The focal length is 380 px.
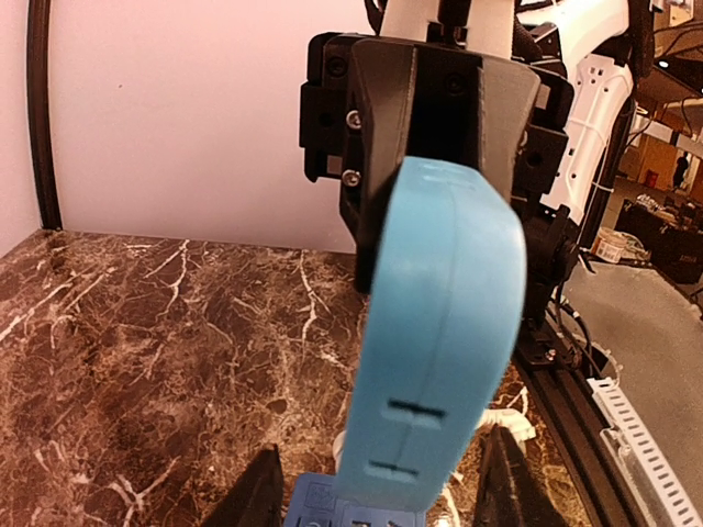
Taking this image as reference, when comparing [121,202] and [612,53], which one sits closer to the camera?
[612,53]

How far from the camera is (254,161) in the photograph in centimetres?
55.4

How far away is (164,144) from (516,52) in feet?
1.733

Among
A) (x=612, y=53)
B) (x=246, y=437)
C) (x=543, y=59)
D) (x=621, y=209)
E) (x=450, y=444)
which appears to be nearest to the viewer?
(x=450, y=444)

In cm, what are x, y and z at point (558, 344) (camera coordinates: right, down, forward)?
(25.6, 9.3, 39.0)

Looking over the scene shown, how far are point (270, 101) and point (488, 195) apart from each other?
531 millimetres

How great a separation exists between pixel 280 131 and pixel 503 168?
50.7cm

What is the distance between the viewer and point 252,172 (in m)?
0.563

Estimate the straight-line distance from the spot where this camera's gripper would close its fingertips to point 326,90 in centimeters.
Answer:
12.1

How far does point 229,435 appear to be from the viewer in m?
0.258

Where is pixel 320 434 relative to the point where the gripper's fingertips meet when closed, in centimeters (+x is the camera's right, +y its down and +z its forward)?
(-2.0, 7.7, 18.1)

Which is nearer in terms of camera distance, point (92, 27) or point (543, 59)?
point (543, 59)

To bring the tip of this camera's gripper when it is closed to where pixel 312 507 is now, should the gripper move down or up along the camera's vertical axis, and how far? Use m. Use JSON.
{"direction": "down", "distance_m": 0.048}

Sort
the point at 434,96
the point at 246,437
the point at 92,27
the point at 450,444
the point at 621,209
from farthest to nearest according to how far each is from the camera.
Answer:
1. the point at 621,209
2. the point at 92,27
3. the point at 246,437
4. the point at 434,96
5. the point at 450,444

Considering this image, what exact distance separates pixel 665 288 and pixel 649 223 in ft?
9.609

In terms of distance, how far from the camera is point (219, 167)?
0.557 metres

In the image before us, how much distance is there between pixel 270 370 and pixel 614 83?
46.5 cm

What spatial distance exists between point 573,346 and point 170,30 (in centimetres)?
70.7

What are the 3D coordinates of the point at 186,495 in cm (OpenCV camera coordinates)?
(-10.5, 15.5, 20.6)

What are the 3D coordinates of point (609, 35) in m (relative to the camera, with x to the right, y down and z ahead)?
(0.255, -0.220, 0.251)

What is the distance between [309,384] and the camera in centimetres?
31.8

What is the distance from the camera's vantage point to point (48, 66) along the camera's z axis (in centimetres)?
45.3

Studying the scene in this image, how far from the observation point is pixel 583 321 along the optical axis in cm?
45.2

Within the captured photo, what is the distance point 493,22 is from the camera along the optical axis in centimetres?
11.3

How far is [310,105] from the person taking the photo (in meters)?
0.130

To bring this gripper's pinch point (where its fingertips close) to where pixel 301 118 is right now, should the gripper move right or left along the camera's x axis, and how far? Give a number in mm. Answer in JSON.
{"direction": "left", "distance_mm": 18}

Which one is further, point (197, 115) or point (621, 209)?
point (621, 209)
